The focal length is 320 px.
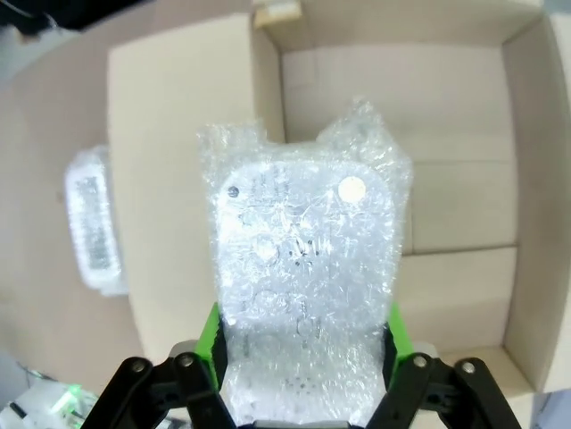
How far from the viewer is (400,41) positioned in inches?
10.93

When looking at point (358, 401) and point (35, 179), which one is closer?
point (358, 401)

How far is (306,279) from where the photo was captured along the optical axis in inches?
4.63

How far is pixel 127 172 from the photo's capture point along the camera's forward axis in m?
0.230

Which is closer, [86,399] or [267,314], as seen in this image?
[267,314]

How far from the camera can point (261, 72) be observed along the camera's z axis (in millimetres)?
240

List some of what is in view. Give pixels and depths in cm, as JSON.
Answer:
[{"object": "open cardboard box", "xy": [446, 152], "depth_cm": 29.4}, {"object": "bubble-wrapped clock", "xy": [305, 286], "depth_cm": 11.8}]

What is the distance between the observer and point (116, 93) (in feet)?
0.726

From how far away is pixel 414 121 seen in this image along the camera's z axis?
295mm

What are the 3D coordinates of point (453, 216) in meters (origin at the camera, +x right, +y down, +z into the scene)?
(0.173, -0.005, 0.303)

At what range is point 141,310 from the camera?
0.814 ft

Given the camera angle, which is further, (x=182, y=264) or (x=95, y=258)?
(x=95, y=258)

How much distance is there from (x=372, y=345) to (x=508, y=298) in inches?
11.42

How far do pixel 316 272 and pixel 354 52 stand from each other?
266 millimetres

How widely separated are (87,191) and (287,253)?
313mm

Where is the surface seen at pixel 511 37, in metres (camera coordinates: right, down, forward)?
(0.228, -0.185, 0.231)

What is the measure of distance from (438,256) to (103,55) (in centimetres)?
48.2

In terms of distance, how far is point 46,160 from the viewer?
391mm
